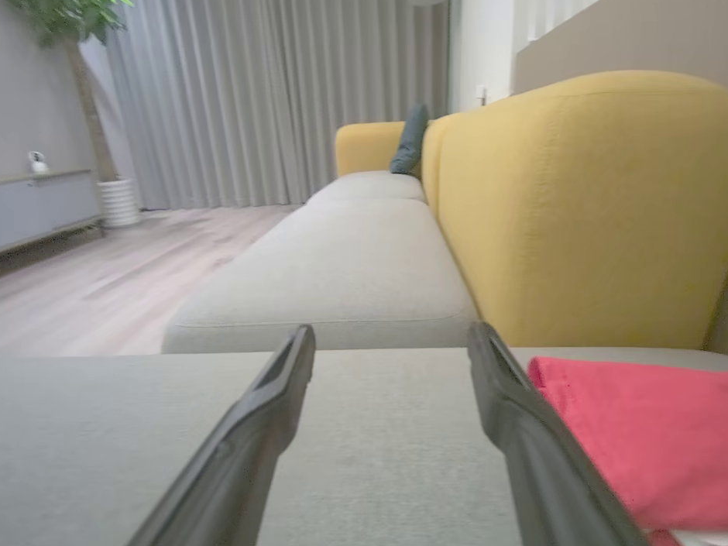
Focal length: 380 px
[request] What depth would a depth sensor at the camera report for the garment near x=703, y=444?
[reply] roughly 0.19 m
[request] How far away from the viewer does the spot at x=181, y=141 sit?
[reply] roughly 3.79 m
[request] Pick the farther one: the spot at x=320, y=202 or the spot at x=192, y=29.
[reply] the spot at x=192, y=29
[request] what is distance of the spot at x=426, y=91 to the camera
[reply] roughly 3.55 m
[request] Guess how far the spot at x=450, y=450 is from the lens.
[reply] roughly 0.28 m
